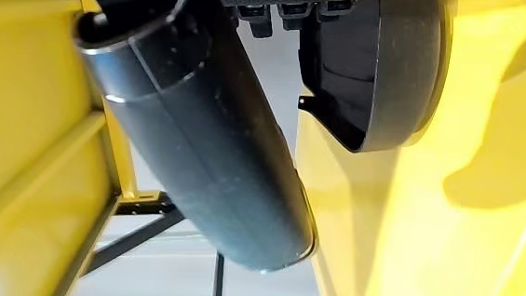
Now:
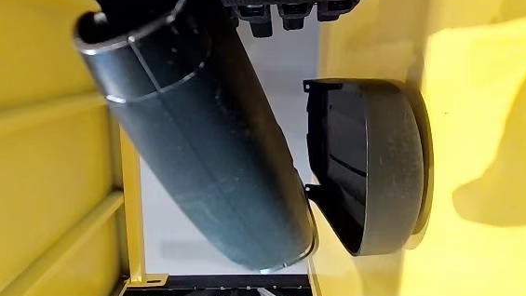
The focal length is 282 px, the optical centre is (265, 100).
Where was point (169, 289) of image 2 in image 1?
[162, 203]
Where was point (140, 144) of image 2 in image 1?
on the gripper
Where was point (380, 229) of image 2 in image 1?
[384, 121]
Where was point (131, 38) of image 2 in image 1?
on the gripper
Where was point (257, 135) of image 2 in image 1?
on the gripper
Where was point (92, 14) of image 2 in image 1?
on the gripper
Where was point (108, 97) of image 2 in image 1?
on the gripper
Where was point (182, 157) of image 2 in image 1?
on the gripper
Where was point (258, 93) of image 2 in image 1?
on the gripper
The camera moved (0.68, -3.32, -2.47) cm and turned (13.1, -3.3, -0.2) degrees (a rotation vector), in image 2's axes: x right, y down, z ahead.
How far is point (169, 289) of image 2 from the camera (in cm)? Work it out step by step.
Same point in image 1: (162, 203)
Lens distortion: small
Corrected for the turn = (162, 203) rotated by (-13.1, 3.3, 0.2) degrees = (168, 281)
Disparity in y = 281 − 289 = -8 px, too small to triangulate
Estimated depth ≈ 59.8 cm
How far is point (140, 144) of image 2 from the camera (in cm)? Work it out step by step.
Same point in image 1: it moves with the camera, so can't triangulate
Estimated depth ≈ 6.2 cm
